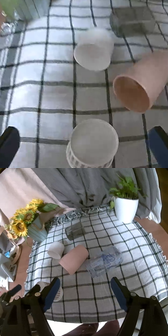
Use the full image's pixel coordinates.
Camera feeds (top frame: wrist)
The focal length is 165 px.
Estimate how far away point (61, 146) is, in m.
0.246
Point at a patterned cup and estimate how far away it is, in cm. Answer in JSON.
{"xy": [91, 148], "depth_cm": 16.2}
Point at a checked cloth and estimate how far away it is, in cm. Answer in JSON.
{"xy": [37, 71], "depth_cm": 32.1}
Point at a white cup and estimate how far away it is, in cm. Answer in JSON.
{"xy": [94, 52], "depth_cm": 28.7}
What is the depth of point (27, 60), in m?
0.334
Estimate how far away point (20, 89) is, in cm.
29.7
